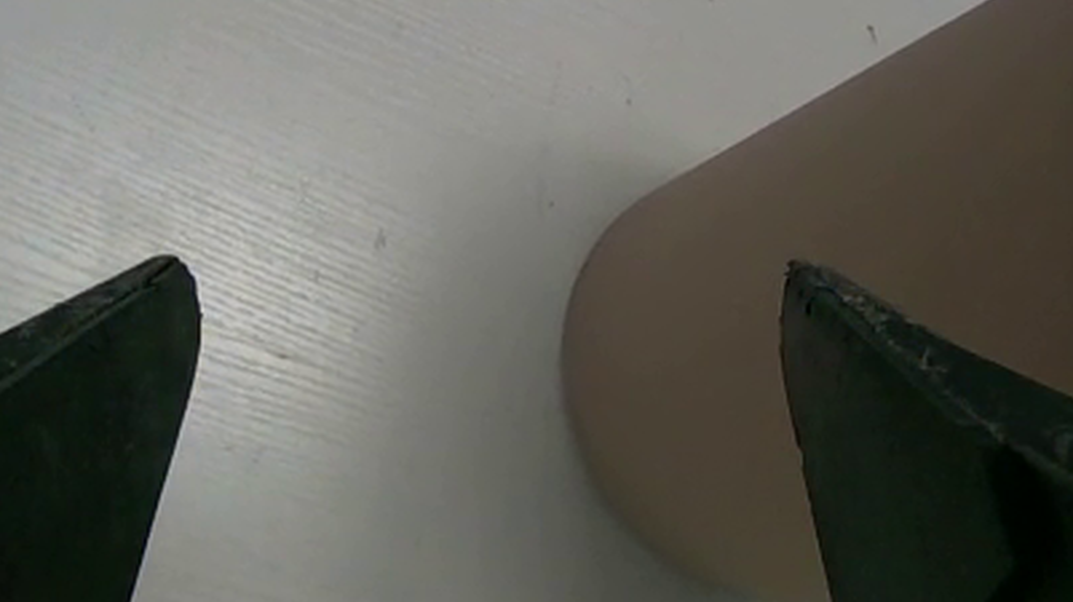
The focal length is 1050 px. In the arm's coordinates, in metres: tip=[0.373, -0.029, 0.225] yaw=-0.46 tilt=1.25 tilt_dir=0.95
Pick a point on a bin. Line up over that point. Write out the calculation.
Bin: at (865, 314)
Spot straight below the gripper: (215, 409)
Gap right in the image ≈ 0.027 m
Gap up in the image ≈ -0.010 m (measured in the arm's xy plane; from this camera angle, the point appears above the landing spot)
Image right, in the arm's axes = (cos(yaw), sin(yaw)) = (cos(-0.46), sin(-0.46)) = (0.896, -0.444)
Image up, in the arm's axes = (-sin(yaw), cos(yaw)) = (0.444, 0.896)
Move = gap right × image right + gap up × image up = 0.027 × (0.896, -0.444) + (-0.010) × (0.444, 0.896) = (0.020, -0.021) m
New position = tip + move = (0.373, -0.029) + (0.020, -0.021) = (0.393, -0.050) m
Distance to move = √(0.020² + (-0.021)²) = 0.029 m
Lined up before the move (within 0.02 m)? 0.029 ≥ 0.02, so no
